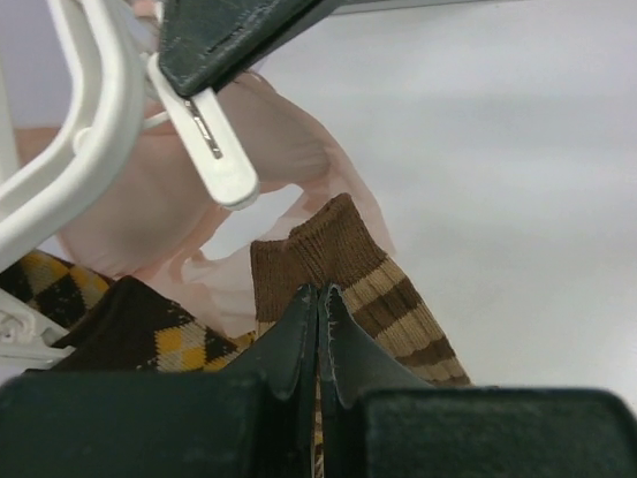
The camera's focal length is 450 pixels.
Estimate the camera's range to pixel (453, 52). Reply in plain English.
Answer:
Pixel (453, 52) has a depth from the camera of 591mm.
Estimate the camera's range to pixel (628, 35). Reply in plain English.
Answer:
Pixel (628, 35) has a depth from the camera of 484mm.
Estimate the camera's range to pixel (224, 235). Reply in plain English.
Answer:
Pixel (224, 235) has a depth from the camera of 610mm.
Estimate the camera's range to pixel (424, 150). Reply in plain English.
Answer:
Pixel (424, 150) has a depth from the camera of 530mm.
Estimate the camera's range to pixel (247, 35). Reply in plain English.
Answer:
Pixel (247, 35) has a depth from the camera of 135mm.
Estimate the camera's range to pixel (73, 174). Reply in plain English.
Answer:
Pixel (73, 174) has a depth from the camera of 122mm.
